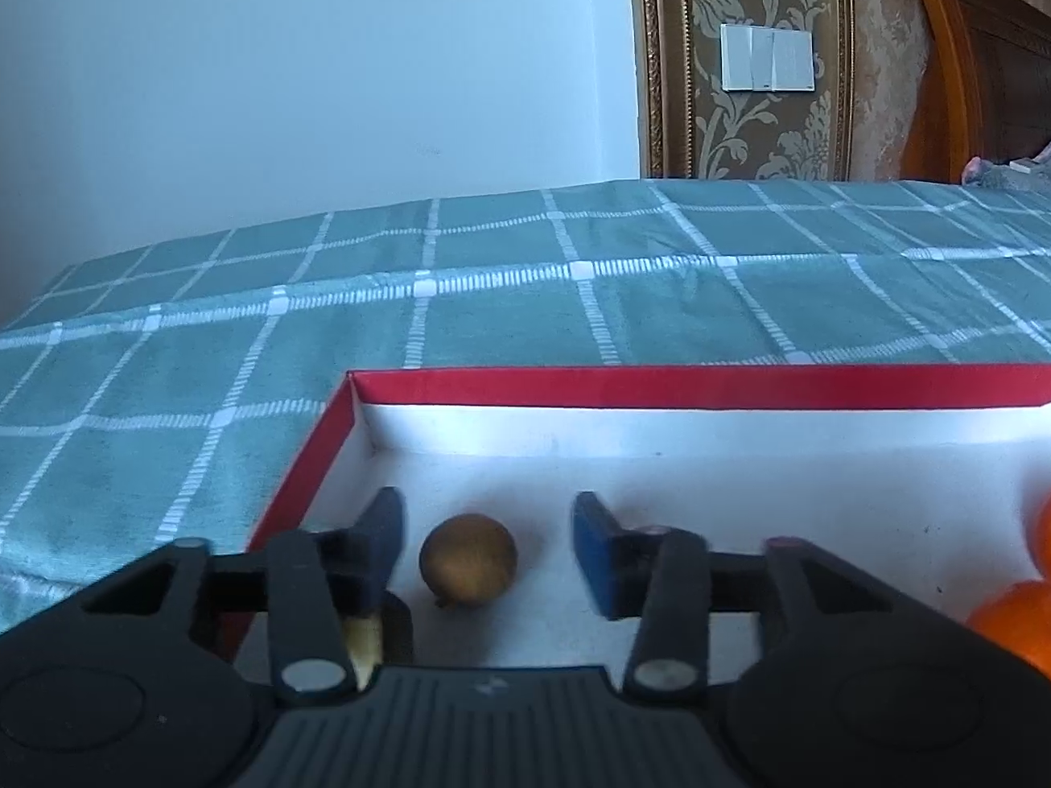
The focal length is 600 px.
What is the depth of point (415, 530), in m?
0.191
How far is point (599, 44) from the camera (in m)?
0.677
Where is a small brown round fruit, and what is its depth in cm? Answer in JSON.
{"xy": [468, 559], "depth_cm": 15.2}
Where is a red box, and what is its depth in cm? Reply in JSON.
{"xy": [709, 385], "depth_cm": 19.8}
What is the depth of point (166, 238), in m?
0.638
